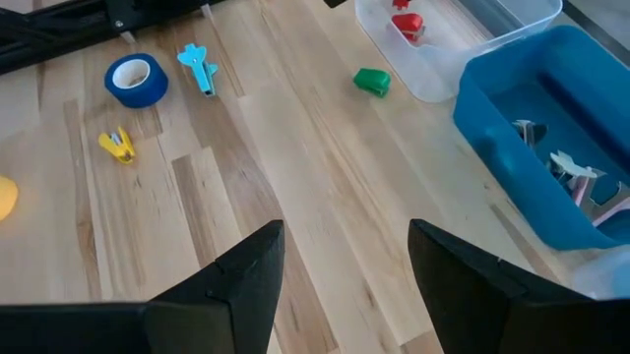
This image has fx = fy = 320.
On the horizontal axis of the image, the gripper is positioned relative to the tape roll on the right.
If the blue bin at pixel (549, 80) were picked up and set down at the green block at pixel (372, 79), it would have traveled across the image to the left.
